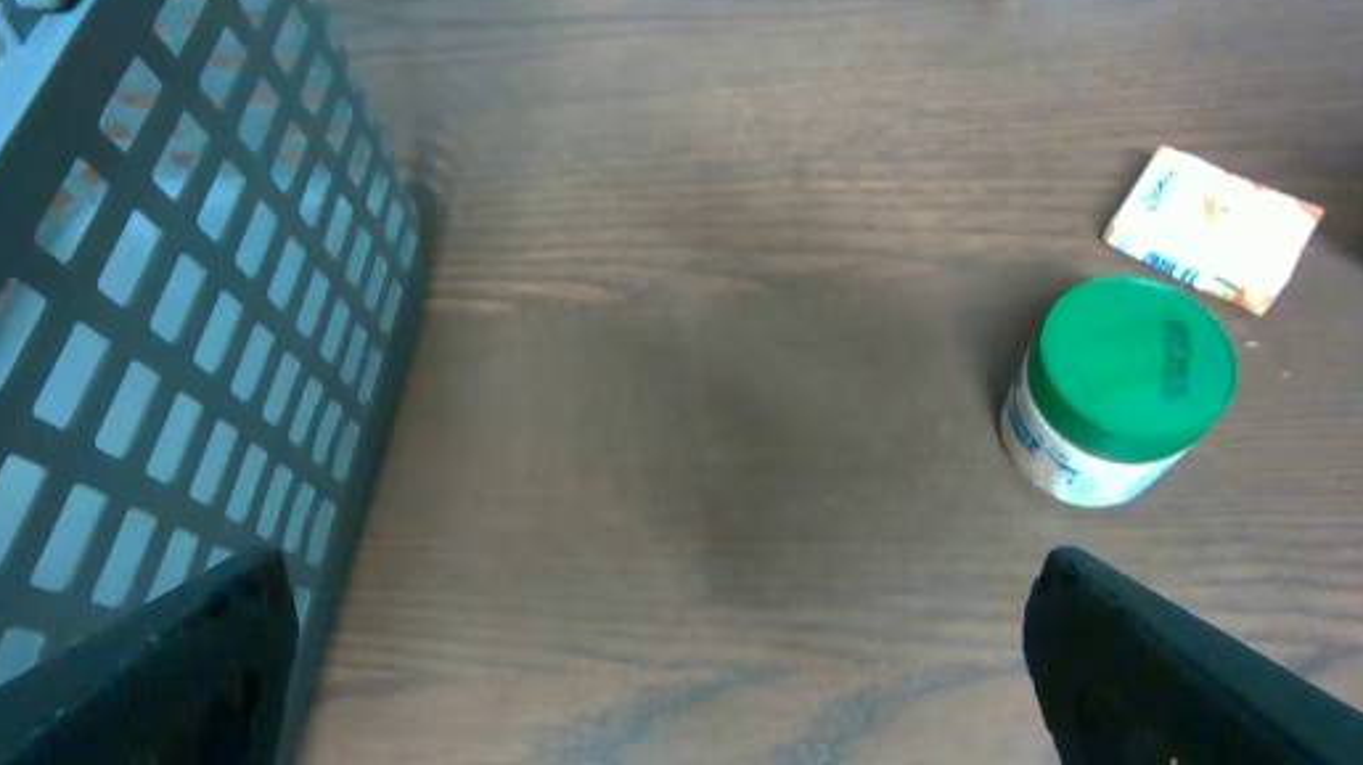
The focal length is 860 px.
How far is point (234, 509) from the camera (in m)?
0.294
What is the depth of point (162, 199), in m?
0.248
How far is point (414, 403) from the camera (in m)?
0.442
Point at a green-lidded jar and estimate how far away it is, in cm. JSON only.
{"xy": [1120, 393], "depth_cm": 30.3}
